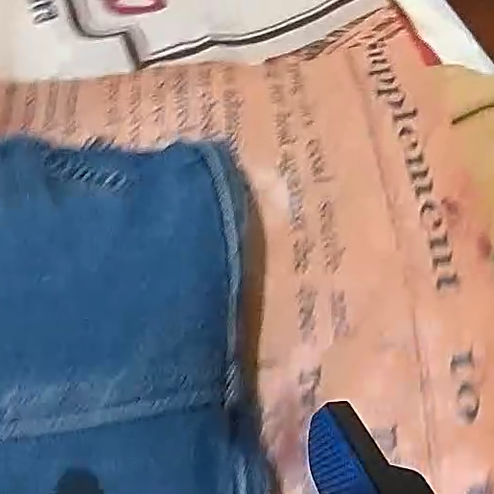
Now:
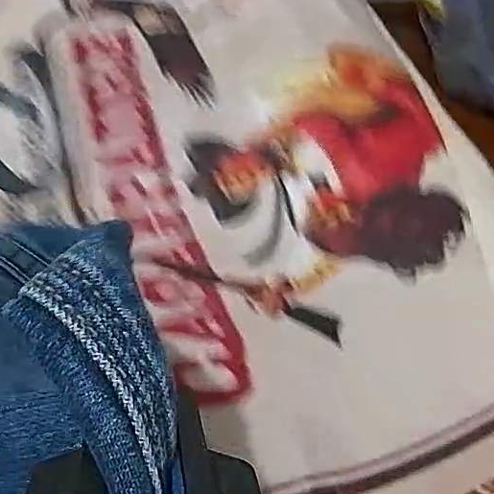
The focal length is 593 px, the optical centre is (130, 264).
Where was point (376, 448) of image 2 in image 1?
[261, 22]
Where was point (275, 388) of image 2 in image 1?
[184, 3]
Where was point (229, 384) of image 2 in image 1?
[151, 3]
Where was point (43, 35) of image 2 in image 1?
out of view
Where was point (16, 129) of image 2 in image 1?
out of view
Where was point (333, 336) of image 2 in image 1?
out of view
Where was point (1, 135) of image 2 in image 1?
out of view
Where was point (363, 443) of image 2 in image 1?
[251, 21]
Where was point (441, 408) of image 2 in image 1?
out of view
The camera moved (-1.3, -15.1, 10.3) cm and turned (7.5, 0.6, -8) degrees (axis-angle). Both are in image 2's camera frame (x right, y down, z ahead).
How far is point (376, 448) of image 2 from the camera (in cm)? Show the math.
In image 1: (261, 22)
Lens distortion: too large to triangulate
Estimated depth ≈ 20.6 cm
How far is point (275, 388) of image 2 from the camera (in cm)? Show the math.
In image 1: (184, 3)
Lens distortion: too large to triangulate
Estimated depth ≈ 22.9 cm
